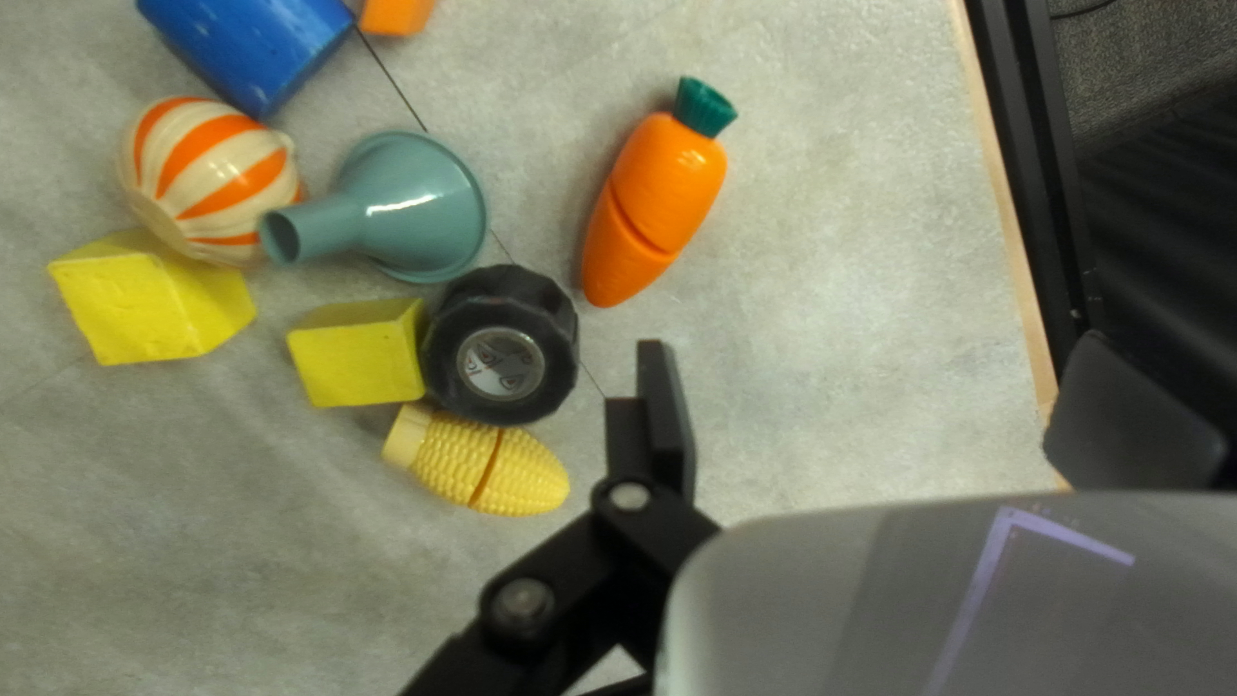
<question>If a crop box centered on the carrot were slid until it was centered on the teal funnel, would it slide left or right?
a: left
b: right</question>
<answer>a</answer>
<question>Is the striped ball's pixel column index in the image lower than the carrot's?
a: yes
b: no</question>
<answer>a</answer>
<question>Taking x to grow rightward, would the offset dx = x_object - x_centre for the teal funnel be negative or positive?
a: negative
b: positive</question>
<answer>a</answer>
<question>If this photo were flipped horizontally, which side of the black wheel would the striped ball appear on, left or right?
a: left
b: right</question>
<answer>b</answer>
